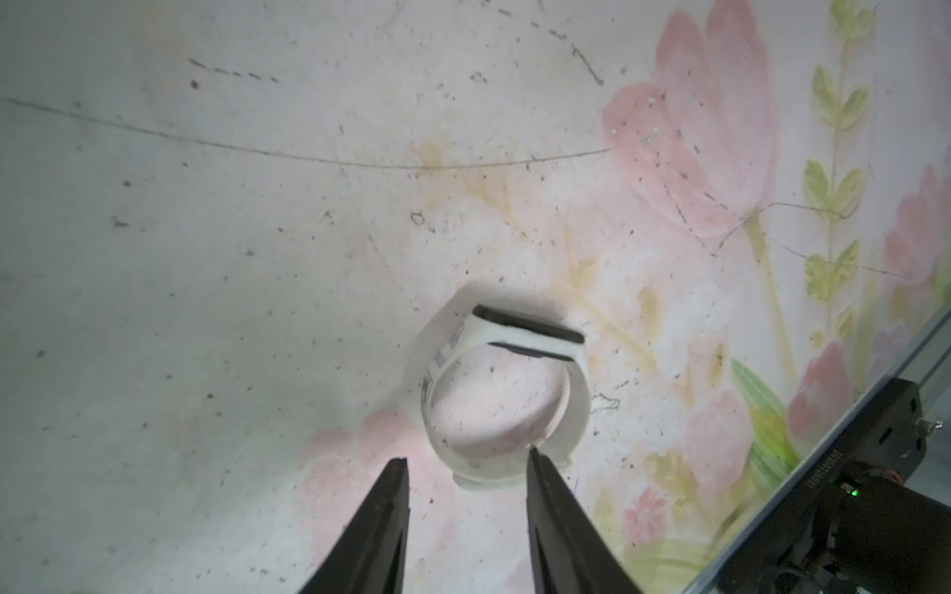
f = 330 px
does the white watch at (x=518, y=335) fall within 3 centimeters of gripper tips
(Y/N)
N
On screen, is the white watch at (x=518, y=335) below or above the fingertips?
above
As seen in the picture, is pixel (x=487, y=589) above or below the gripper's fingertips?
below
